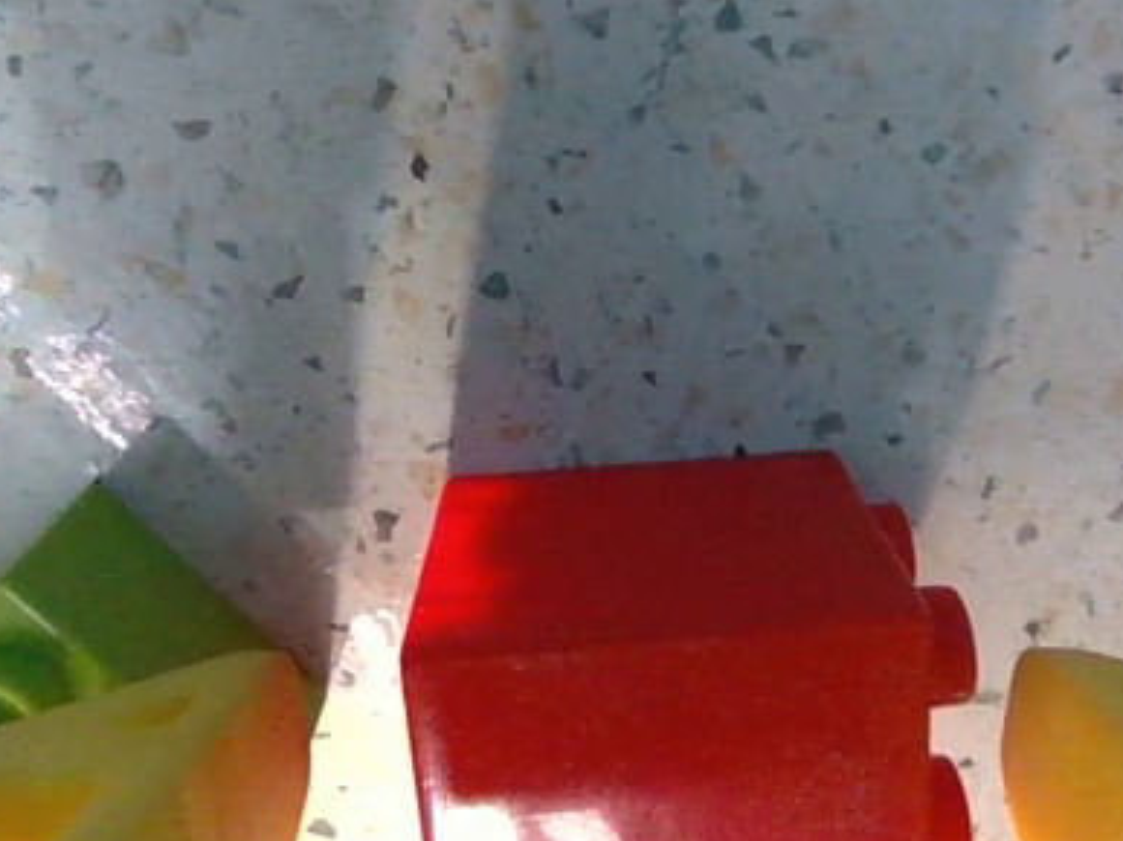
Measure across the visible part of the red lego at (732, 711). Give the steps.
True size ≈ 3.8 cm
Opposite edges: (407, 711), (930, 711)
Size in pixels = 930 − 407 = 523 px
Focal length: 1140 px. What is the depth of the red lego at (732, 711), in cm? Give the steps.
Distance = focal length × true size ÷ size in pixels = 1140 × 3.8 ÷ 523 = 8.3 cm
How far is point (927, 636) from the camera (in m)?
0.082
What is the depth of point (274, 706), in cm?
8.5
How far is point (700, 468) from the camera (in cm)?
10.9
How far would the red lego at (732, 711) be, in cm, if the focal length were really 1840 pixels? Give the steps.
Distance = focal length × true size ÷ size in pixels = 1840 × 3.8 ÷ 523 = 13.4 cm
